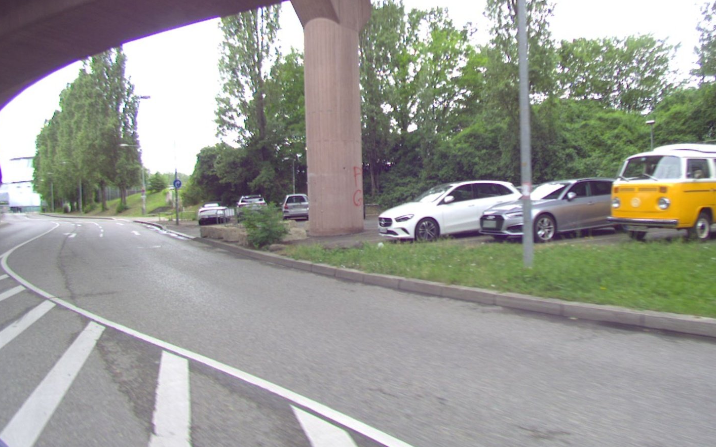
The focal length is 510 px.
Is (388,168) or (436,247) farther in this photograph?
(388,168)

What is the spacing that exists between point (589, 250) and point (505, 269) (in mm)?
1971

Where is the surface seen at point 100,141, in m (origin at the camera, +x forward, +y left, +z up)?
(69.95, 34.00, 10.70)

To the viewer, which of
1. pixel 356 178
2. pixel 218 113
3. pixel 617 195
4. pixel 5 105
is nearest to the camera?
pixel 617 195

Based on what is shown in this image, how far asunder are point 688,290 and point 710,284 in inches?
14.4

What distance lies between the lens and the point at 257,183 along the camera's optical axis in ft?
135

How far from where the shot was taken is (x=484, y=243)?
36.3 feet

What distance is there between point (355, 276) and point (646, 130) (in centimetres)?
2677

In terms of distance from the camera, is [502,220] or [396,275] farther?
[502,220]

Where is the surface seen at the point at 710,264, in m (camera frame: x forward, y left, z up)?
(7.31, -5.37, -0.62)

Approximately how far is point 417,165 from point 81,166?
5460 cm

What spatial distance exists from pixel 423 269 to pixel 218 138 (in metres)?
37.1

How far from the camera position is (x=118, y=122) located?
2783 inches

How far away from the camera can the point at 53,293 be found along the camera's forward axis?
9.07 meters

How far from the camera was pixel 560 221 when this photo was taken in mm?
11410

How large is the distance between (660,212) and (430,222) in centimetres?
559

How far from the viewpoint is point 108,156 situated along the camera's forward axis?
71.9 m

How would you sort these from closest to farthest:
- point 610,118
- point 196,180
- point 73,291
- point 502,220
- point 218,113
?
point 73,291 → point 502,220 → point 610,118 → point 218,113 → point 196,180

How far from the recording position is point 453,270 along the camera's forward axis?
8.98 meters

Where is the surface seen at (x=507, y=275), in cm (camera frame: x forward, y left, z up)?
(803, -243, -81)

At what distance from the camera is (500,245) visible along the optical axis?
10506 mm

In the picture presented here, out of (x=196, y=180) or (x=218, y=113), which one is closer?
(x=218, y=113)

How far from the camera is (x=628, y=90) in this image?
35.0 metres
